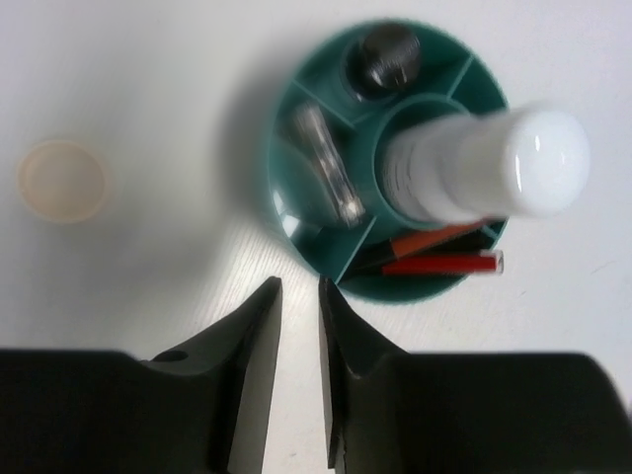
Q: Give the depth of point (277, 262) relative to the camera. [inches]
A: 11.2in
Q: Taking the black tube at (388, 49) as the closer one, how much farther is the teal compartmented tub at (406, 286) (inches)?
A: 2.2in
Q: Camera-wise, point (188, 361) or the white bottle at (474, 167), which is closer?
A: Point (188, 361)
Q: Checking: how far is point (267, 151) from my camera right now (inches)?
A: 7.3in
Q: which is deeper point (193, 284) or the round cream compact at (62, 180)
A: Point (193, 284)
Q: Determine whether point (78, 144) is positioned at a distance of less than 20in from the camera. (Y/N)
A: Y
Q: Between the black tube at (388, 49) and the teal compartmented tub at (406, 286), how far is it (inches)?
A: 5.0in
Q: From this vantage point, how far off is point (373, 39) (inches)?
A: 6.8in
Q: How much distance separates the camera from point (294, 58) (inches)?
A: 10.7in
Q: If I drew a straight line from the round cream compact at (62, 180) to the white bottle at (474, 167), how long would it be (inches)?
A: 9.2in
